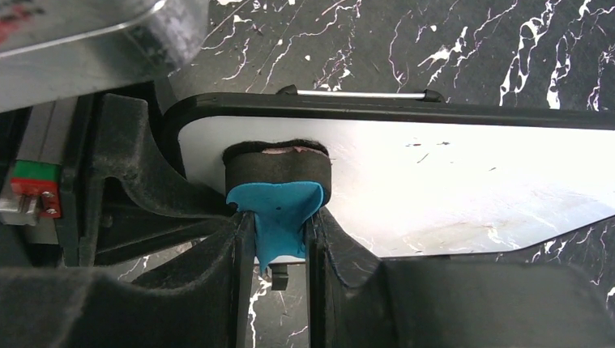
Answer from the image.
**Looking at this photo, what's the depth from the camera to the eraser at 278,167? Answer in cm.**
11.5 centimetres

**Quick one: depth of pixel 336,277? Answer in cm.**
7.0 centimetres

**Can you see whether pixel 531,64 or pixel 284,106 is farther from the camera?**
pixel 531,64

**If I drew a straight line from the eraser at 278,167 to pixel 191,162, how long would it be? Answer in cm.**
3.4 centimetres

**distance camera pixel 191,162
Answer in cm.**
12.6 centimetres

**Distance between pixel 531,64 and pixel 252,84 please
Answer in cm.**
28.2 centimetres

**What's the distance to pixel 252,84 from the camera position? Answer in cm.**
29.1 centimetres

